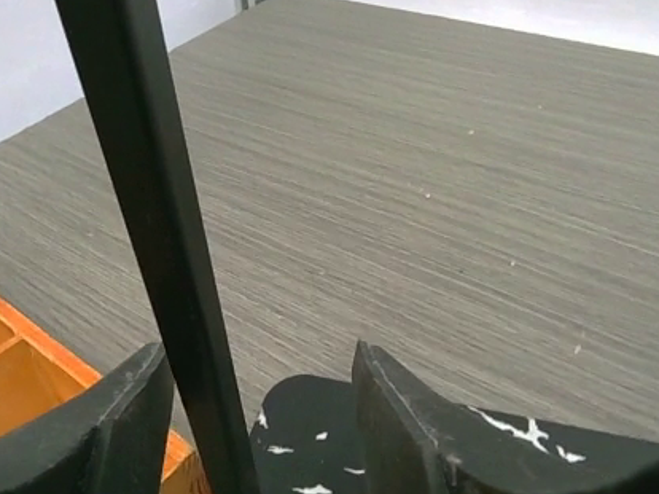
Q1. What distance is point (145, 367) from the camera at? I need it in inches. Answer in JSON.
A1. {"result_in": 4.7}

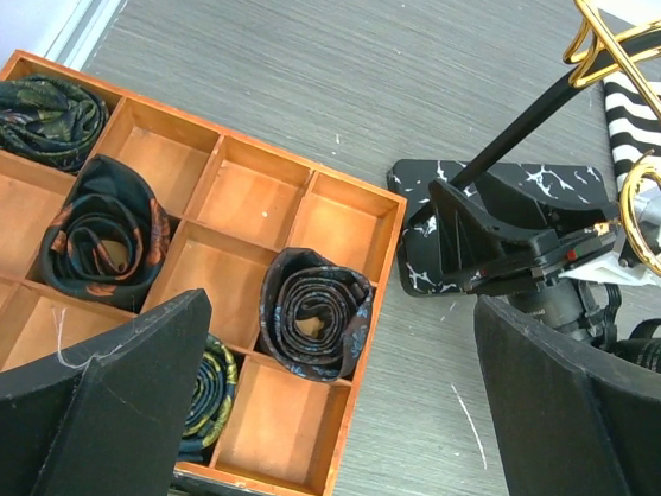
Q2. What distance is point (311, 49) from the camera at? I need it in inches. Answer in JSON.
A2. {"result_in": 19.9}

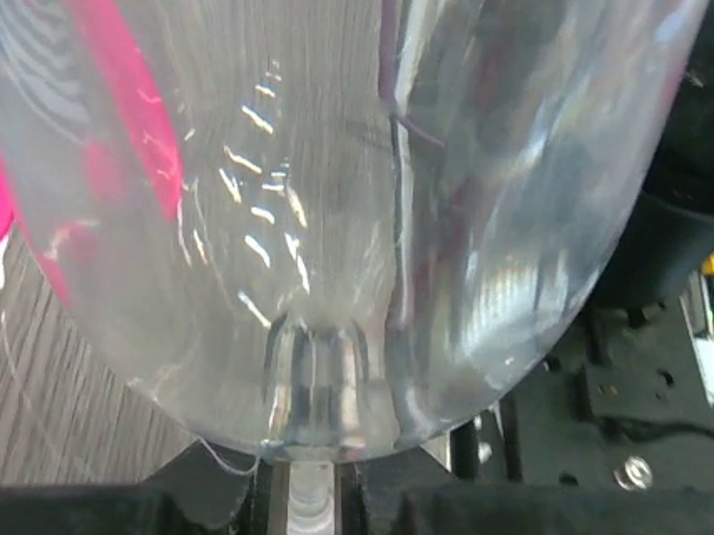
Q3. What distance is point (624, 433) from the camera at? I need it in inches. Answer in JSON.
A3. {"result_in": 8.3}

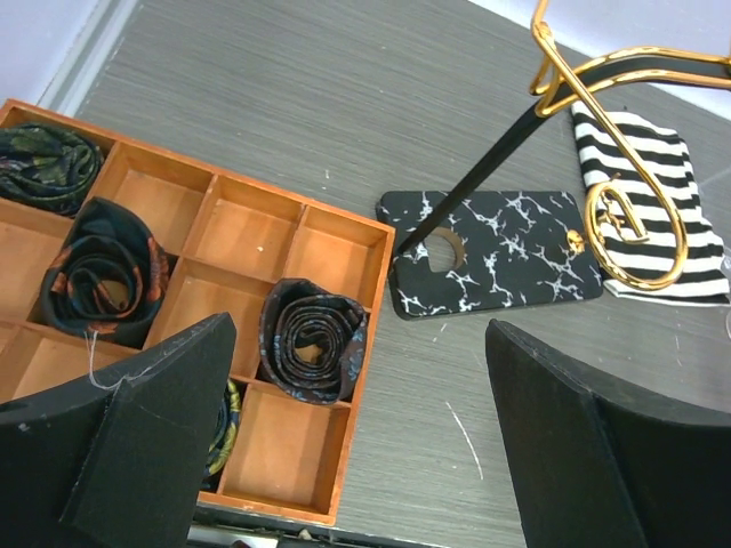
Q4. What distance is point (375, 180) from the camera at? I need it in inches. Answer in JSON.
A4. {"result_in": 19.7}

